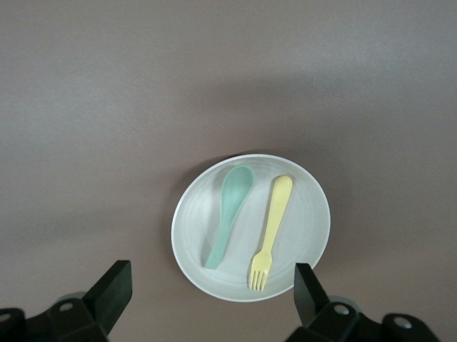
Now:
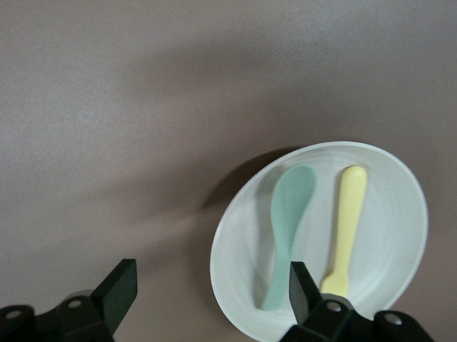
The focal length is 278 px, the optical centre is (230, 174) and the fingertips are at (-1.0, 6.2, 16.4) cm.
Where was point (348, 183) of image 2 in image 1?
[278, 187]
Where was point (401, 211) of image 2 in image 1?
[316, 215]
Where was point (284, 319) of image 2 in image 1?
[220, 278]
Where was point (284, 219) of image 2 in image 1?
[228, 203]
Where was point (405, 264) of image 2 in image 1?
[314, 254]
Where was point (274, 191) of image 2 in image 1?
[223, 181]
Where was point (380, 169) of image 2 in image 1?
[303, 181]
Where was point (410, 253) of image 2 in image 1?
[318, 247]
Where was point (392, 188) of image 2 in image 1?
[310, 197]
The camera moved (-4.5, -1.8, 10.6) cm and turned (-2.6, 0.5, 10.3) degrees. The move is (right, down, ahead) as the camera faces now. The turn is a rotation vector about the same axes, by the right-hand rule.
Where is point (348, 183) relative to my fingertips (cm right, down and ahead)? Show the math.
In image 1: (278, 187)
Lens distortion: small
With the camera's turn undone = (278, 187) rotated by (2.6, -0.5, -10.3) degrees = (276, 166)
Shift in x = 276 − 348 = -72 px
Pixels from centre = 276 − 230 = 46 px
Depth = (focal length × move right − pixels from centre × move ahead) ÷ shift = (278 × (-4.5) − 46 × 10.6) ÷ (-72) = (-1251 − 487.6) ÷ (-72) = -1738.6 ÷ (-72) = 24.1 cm
Right of the camera = (x − centre x) × depth ÷ focal length = (348 − 230) × 24.1 ÷ 278 = 10.2 cm
Down from the camera = (y − centre y) × depth ÷ focal length = (183 − 174) × 24.1 ÷ 278 = 0.8 cm
Offset = (right, down, depth) − fingertips = (10.2, 0.8, 24.1) − (-1.0, 6.2, 16.4) = (11.2, -5.4, 7.7) cm
Between the fingers? no
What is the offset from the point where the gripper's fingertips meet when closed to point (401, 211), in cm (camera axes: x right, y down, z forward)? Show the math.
In image 1: (316, 215)
Lens distortion: small
With the camera's turn undone = (316, 215) rotated by (2.6, -0.5, -10.3) degrees = (318, 186)
Shift in x = 318 − 401 = -83 px
Pixels from centre = 318 − 230 = 88 px
Depth = (focal length × move right − pixels from centre × move ahead) ÷ shift = (278 × (-4.5) − 88 × 10.6) ÷ (-83) = (-1251 − 932.8) ÷ (-83) = -2183.8 ÷ (-83) = 26.3 cm
Right of the camera ≈ 16.4 cm
Down from the camera ≈ 3.6 cm
Offset = (right, down, depth) − fingertips = (16.4, 3.6, 26.3) − (-1.0, 6.2, 16.4) = (17.4, -2.6, 9.9) cm
Between the fingers? no
